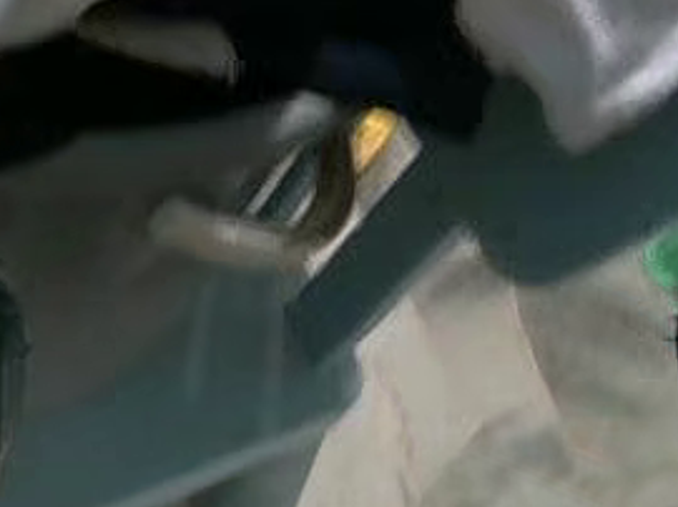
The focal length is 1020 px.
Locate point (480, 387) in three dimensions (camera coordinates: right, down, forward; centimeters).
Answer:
(13.2, 12.8, 98.4)

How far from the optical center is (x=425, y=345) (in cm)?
98.6

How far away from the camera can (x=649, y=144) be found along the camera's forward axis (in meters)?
0.36

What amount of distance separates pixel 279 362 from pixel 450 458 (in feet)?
1.18

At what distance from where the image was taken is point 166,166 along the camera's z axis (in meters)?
0.30

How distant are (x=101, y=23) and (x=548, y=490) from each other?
0.78m

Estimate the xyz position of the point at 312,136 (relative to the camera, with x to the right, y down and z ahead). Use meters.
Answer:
(-0.009, -0.037, 0.325)

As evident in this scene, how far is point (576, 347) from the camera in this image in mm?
1042

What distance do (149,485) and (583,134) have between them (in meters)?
0.34

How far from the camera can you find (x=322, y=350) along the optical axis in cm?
62.1

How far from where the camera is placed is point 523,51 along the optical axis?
1.016 ft

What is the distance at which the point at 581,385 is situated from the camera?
1.02 meters

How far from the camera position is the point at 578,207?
1.302ft

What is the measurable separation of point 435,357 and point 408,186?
20.11 inches

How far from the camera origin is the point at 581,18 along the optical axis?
296 millimetres

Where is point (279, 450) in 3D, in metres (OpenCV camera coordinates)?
(-0.037, 0.118, 0.612)
